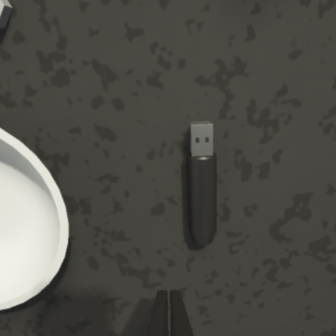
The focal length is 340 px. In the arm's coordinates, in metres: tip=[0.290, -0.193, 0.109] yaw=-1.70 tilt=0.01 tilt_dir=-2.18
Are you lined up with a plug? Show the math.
Plug: at (201, 184)
Spot straight below the gripper: (167, 256)
Offset right in the picture ≈ 0.013 m
Offset up in the picture ≈ 0.039 m
Picture right, in the arm's axes = (cos(yaw), sin(yaw)) = (cos(-1.70), sin(-1.70)) = (-0.129, -0.992)
Picture up, in the arm's axes = (-sin(yaw), cos(yaw)) = (0.992, -0.129)
Move = offset right * picture right + offset up * picture up = 0.013 * (-0.129, -0.992) + 0.039 * (0.992, -0.129) = (0.037, -0.018) m
Target = tip + move = (0.290, -0.193) + (0.037, -0.018) = (0.327, -0.211) m
Length of the move = sqrt(0.037^2 + (-0.018)^2) = 0.041 m
Lined up (within 0.02 m)? 0.041 >= 0.02, so no
